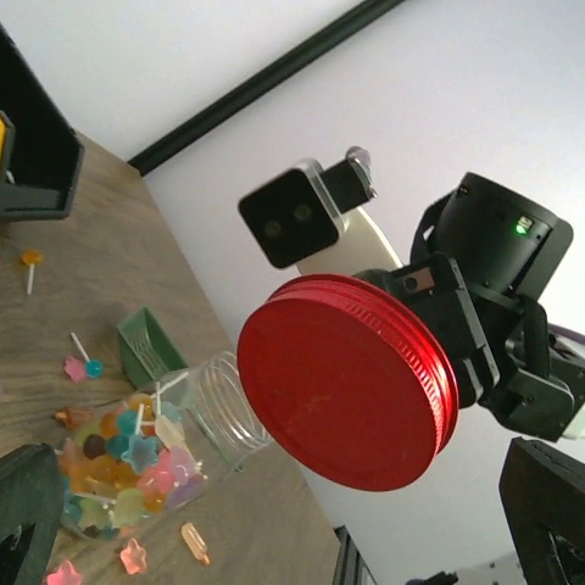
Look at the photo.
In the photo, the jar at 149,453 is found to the left of the gripper.
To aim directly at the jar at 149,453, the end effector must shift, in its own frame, down.
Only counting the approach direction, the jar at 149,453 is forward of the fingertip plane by 13.2 cm.
